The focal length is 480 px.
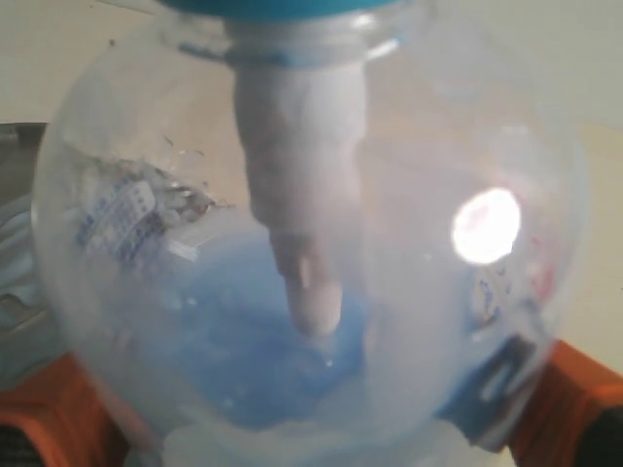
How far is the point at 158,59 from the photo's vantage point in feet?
1.216

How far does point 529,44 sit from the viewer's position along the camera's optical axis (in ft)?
1.261

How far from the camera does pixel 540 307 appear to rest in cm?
28.1

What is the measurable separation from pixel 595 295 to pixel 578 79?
0.194 metres

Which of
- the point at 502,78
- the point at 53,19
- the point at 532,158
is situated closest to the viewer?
the point at 532,158

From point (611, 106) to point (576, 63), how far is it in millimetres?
52

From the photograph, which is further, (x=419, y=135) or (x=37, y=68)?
(x=37, y=68)

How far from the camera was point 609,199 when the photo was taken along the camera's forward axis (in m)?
0.355

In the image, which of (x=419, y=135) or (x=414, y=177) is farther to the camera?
(x=419, y=135)

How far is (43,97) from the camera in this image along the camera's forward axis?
360 millimetres

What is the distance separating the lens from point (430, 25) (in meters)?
0.389

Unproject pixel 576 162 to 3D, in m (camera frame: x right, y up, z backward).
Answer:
(0.207, 0.041, -0.376)

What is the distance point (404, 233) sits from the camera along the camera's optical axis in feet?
0.895

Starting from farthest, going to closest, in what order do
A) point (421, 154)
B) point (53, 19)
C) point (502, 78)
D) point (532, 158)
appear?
point (53, 19) > point (502, 78) > point (532, 158) > point (421, 154)

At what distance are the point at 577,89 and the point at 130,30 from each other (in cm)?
39.1

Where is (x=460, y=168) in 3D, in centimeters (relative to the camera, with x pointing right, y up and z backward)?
(10.4, 3.2, -33.2)

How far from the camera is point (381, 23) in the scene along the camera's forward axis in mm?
382

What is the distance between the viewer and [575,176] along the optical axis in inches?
14.40

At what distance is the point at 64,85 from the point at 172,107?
0.347ft

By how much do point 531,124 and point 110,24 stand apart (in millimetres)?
378

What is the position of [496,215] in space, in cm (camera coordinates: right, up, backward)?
(12.0, 0.0, -31.0)

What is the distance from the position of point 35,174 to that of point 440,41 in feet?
1.023

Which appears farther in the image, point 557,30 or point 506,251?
point 557,30
